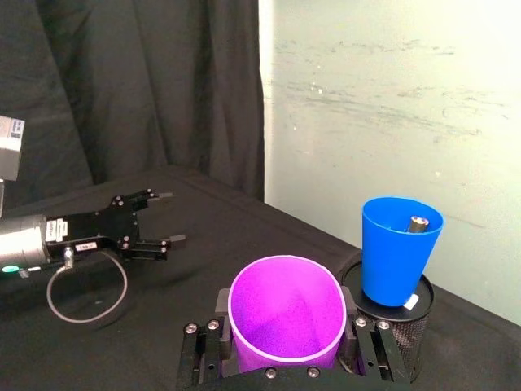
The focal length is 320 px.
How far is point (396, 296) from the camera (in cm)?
27.2
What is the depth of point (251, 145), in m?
0.99
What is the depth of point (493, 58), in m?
0.55
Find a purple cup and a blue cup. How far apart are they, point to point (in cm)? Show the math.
Purple cup: pixel (286, 305), depth ≈ 17.1 cm
Blue cup: pixel (395, 254), depth ≈ 24.9 cm
Gap across the image ≈ 9.2 cm
Depth gap = 24.9 - 17.1 = 7.8 cm
Total distance = sqrt(gap across the image^2 + depth gap^2) = sqrt(9.2^2 + 7.8^2) = 12.1 cm
